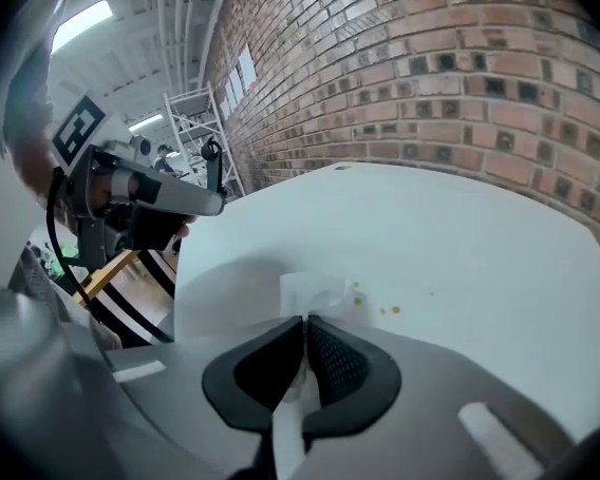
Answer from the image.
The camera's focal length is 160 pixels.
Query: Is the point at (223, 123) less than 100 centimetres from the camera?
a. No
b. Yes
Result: a
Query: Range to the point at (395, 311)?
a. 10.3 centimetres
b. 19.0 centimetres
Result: a
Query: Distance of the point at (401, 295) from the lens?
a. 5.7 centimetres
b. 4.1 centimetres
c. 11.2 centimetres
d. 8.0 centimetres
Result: c
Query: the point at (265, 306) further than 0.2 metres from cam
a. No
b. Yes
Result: a
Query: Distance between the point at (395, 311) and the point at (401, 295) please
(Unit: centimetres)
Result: 1.6 centimetres.
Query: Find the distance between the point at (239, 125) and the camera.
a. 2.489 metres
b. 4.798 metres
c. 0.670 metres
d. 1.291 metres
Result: d
